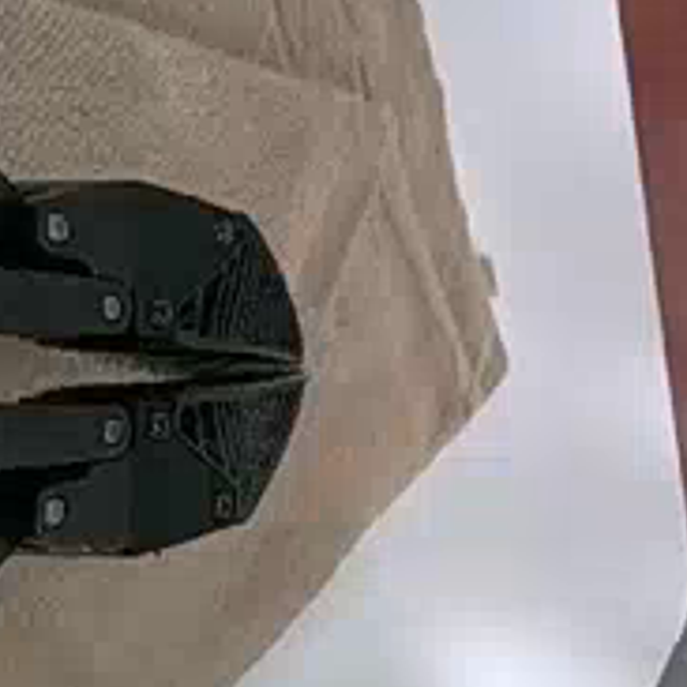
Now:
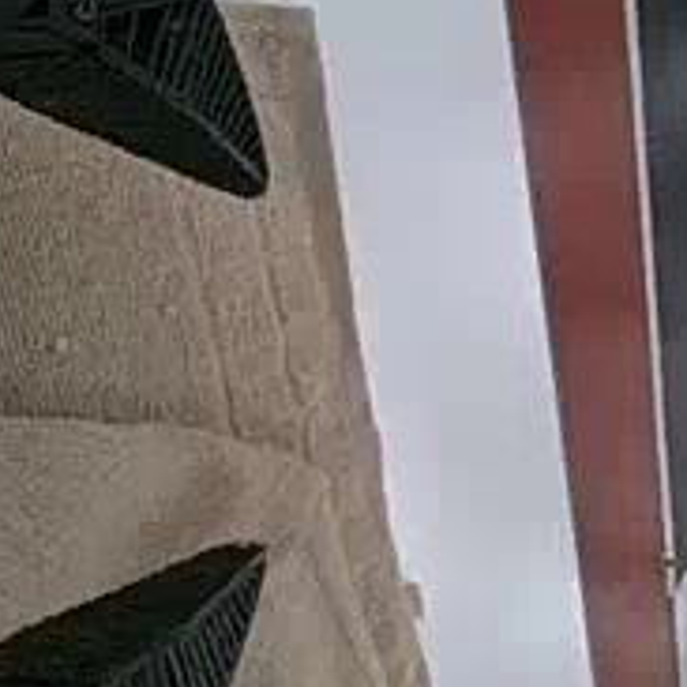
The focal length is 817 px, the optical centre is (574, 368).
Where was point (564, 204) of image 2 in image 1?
out of view
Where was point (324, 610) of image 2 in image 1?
[397, 259]
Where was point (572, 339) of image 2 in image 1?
[651, 120]
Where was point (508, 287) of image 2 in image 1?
out of view
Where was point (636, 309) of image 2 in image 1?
out of view
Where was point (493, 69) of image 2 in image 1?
out of view
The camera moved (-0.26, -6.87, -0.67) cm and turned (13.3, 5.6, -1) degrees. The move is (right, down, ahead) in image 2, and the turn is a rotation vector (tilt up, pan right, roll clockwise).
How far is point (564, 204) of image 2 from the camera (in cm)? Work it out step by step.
Match in image 1: out of view, so can't triangulate
Depth by eye: about 246.5 cm
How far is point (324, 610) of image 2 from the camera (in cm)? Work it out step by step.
Match in image 1: (397, 259)
Lens distortion: small
Corrected for the turn = (397, 259) rotated by (-13.3, -5.6, 1) degrees = (312, 445)
Parallax in y = 445 - 610 = -165 px
Pixels from centre = 445 - 368 = 77 px
Depth = (focal length * move down - pixels from centre * move ahead) / parallax = (817 * (-6.87) - 77 * (-0.67)) / (-165) = (-5612.79 - (-51.59)) / (-165) = -5561.2 / (-165) = 33.7 cm
